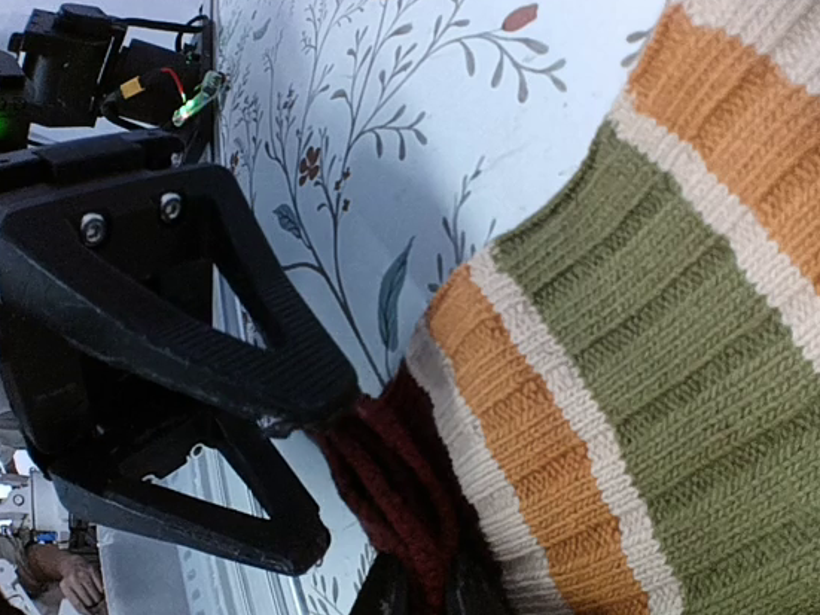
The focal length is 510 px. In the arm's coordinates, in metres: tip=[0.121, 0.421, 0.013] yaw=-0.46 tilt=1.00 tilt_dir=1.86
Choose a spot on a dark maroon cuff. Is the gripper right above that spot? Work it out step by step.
Dark maroon cuff: at (389, 475)
Going straight down, the gripper lands at: (427, 567)
Gap right in the image ≈ 0.000 m
Gap up in the image ≈ 0.020 m
Image right, in the arm's axes = (cos(yaw), sin(yaw)) = (cos(-0.46), sin(-0.46)) = (0.896, -0.444)
Image up, in the arm's axes = (-sin(yaw), cos(yaw)) = (0.444, 0.896)
Move = gap right × image right + gap up × image up = 0.000 × (0.896, -0.444) + 0.020 × (0.444, 0.896) = (0.009, 0.018) m
New position = tip + move = (0.121, 0.421) + (0.009, 0.018) = (0.130, 0.439) m
Length of the move = √(0.009² + 0.018²) = 0.02012 m
Lined up (within 0.02 m)? 0.02012 ≥ 0.02, so no
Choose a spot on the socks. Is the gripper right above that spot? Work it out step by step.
Socks: at (686, 328)
Going straight down, the gripper lands at: (427, 567)
Gap right in the image ≈ 0.055 m
Gap up in the image ≈ 0.040 m
Image right, in the arm's axes = (cos(yaw), sin(yaw)) = (cos(-0.46), sin(-0.46)) = (0.896, -0.444)
Image up, in the arm's axes = (-sin(yaw), cos(yaw)) = (0.444, 0.896)
Move = gap right × image right + gap up × image up = 0.055 × (0.896, -0.444) + 0.040 × (0.444, 0.896) = (0.067, 0.011) m
New position = tip + move = (0.121, 0.421) + (0.067, 0.011) = (0.188, 0.432) m
Length of the move = √(0.067² + 0.011²) = 0.068 m
Lined up (within 0.02 m)? 0.068 ≥ 0.02, so no
